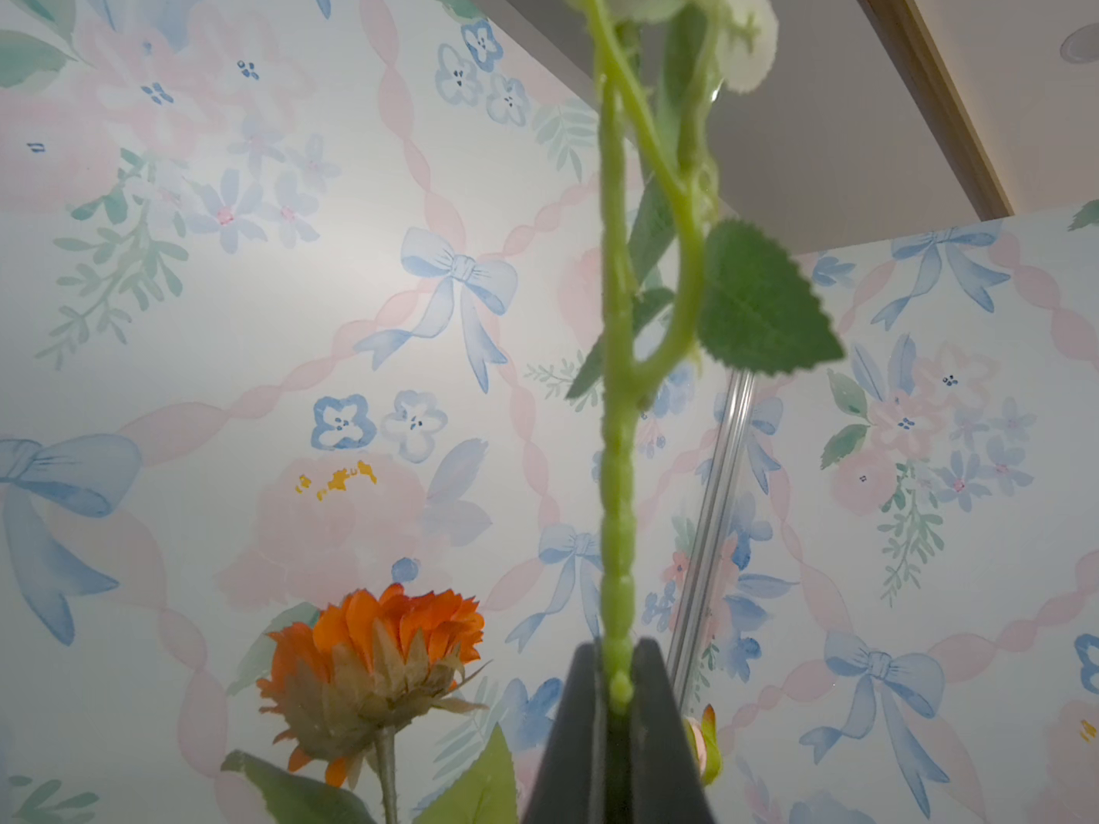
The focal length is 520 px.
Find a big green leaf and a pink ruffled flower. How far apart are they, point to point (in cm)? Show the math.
Big green leaf: at (16, 51), depth: about 38.4 cm
Pink ruffled flower: at (16, 144), depth: about 38.4 cm
Difference in the image plane: about 6.4 cm
Depth difference = 38.4 - 38.4 = 0.0 cm
Distance = sqrt(difference in the image plane^2 + depth difference^2) = sqrt(6.4^2 + 0.0^2) = 6.4 cm
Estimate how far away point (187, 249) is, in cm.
45.0
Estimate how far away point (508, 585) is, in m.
0.659
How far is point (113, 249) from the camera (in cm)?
42.0
